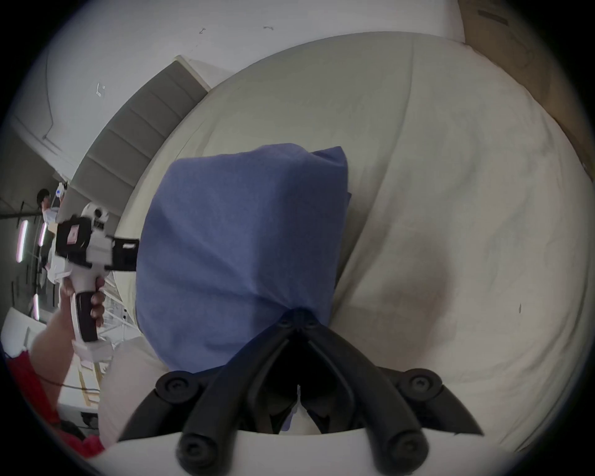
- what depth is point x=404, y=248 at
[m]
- 0.094 m
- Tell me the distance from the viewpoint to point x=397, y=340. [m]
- 0.078 m
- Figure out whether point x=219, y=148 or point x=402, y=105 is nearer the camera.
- Point x=402, y=105
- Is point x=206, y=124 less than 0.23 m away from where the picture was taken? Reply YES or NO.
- NO
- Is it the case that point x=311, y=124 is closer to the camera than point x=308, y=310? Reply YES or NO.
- NO
